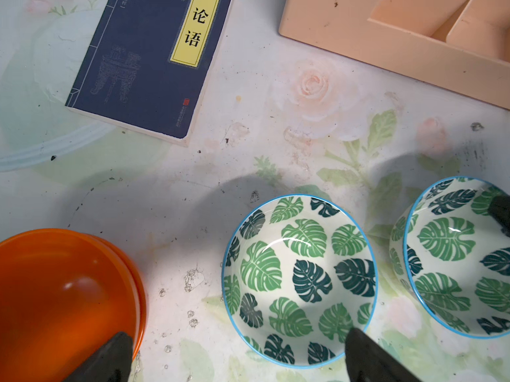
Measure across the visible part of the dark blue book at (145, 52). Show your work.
True size ~ 12.5 cm
Opposite edges: (93, 36), (207, 71)
Apparent size = sqrt((207 - 93)**2 + (71 - 36)**2) = 119 px
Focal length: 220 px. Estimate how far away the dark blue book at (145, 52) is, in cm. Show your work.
Depth = focal length * true size / apparent size = 220 * 12.5 / 119 = 23.1 cm
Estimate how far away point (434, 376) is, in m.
0.220
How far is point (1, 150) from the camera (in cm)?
21.8
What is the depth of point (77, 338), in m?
0.180
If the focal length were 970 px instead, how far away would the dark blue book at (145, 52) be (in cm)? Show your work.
Depth = focal length * true size / apparent size = 970 * 12.5 / 119 = 101.9 cm
